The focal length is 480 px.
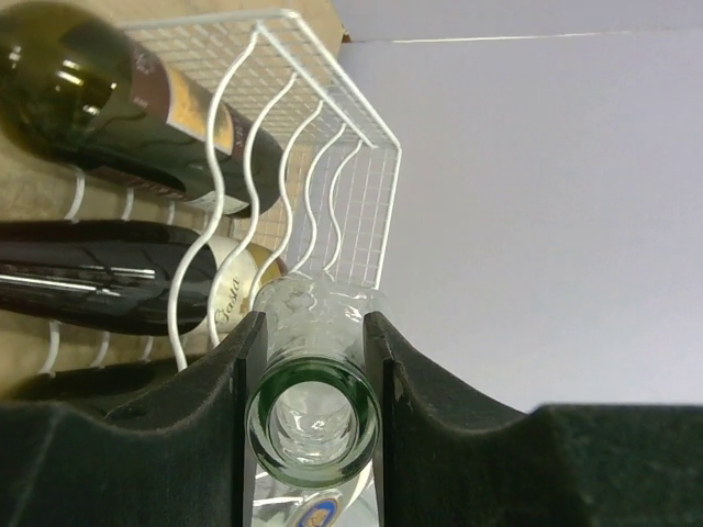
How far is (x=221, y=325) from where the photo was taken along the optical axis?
319mm

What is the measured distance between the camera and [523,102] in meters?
0.567

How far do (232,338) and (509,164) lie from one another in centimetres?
49.9

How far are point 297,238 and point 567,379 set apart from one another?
12.97 inches

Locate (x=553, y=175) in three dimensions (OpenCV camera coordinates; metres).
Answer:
(0.218, -0.096, 0.533)

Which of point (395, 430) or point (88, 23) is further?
point (88, 23)

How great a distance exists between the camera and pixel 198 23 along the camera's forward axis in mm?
228

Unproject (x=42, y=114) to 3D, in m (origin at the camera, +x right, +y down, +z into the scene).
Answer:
(-0.136, -0.065, 0.200)

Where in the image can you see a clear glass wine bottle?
(314,423)

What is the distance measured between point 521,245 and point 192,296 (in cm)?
36.6

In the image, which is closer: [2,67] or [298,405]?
[298,405]

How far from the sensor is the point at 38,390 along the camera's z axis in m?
0.229

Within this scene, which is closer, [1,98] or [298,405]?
[298,405]

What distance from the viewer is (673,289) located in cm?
46.9

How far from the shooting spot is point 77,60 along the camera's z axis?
0.198 metres

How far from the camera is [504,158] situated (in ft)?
1.818

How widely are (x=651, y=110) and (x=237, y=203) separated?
17.88 inches

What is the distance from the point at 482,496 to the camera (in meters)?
0.053
